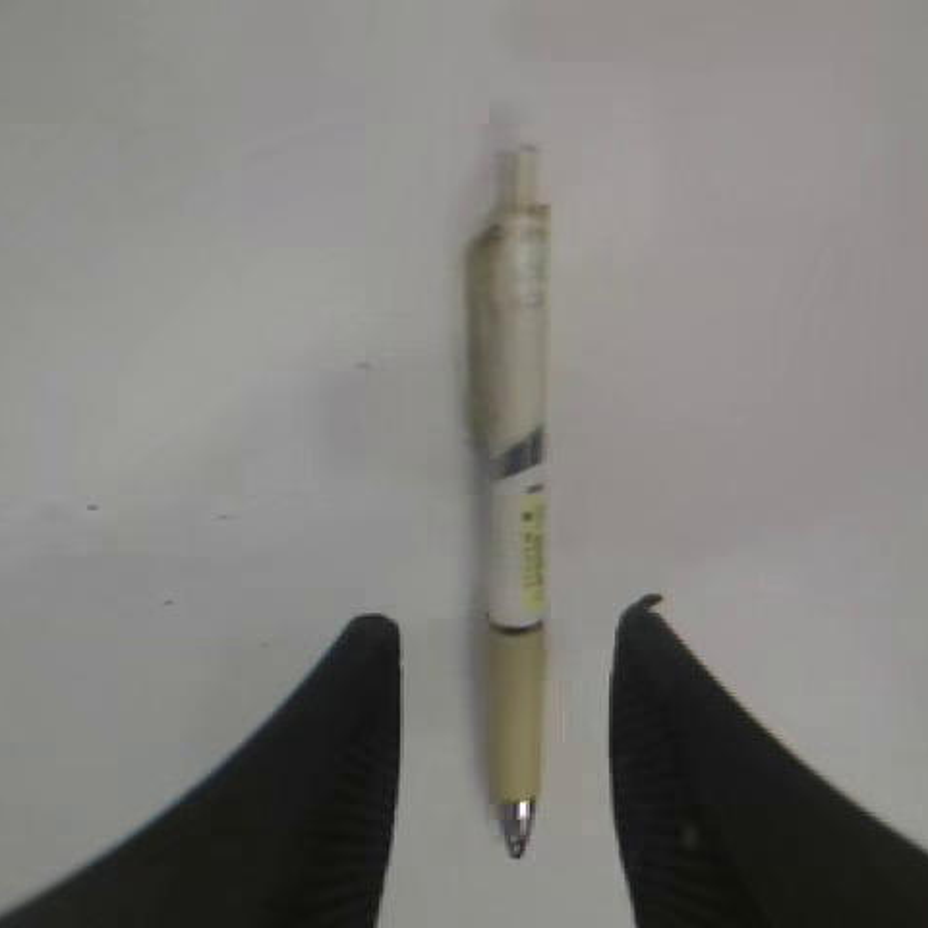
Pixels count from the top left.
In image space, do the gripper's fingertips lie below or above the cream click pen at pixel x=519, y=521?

below

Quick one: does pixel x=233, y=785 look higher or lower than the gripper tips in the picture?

lower

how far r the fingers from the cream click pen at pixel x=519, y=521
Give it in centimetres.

6.9

